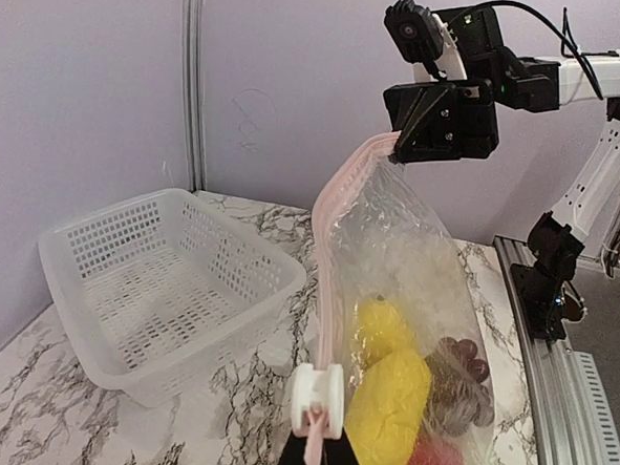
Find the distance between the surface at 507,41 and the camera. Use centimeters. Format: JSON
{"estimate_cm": 52.5}

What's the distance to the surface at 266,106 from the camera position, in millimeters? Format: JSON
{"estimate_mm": 740}

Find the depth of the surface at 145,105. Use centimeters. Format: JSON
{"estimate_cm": 63.0}

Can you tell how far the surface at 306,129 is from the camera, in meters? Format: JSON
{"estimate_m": 0.737}

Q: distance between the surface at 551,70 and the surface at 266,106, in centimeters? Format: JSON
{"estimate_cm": 57.6}

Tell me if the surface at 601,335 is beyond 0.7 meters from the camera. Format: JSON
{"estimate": false}

